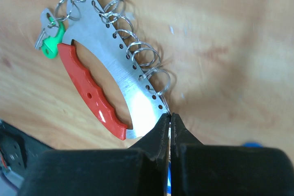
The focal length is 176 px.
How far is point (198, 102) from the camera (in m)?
0.149
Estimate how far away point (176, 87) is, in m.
0.151
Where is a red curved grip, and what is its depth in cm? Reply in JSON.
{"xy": [91, 92], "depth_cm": 18.0}
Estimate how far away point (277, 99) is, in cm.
12.6
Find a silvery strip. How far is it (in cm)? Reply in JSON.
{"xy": [117, 61], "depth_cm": 15.8}
